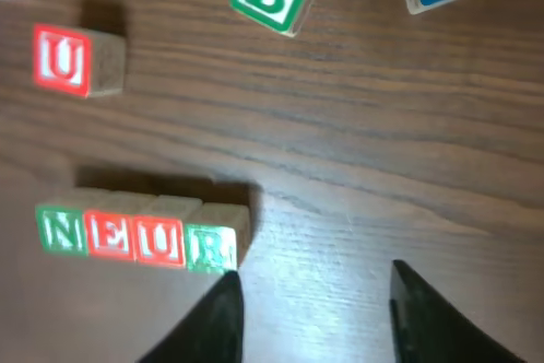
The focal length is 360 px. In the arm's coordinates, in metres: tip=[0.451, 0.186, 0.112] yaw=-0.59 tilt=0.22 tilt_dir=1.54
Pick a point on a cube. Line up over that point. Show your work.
Cube: pixel (80, 55)
Spot straight below the gripper: (331, 176)
Error right in the picture ≈ -0.124 m
Error up in the picture ≈ 0.068 m
Picture right, in the arm's axes = (cos(yaw), sin(yaw)) = (cos(-0.59), sin(-0.59)) = (0.831, -0.556)
Picture up, in the arm's axes = (-sin(yaw), cos(yaw)) = (0.556, 0.831)
Move = error right * picture right + error up * picture up = -0.124 * (0.831, -0.556) + 0.068 * (0.556, 0.831) = (-0.065, 0.125) m
Target = tip + move = (0.451, 0.186) + (-0.065, 0.125) = (0.386, 0.311) m
Distance to move = sqrt((-0.065)^2 + 0.125^2) = 0.141 m
Lined up already (within 0.02 m)? 0.141 >= 0.02, so no
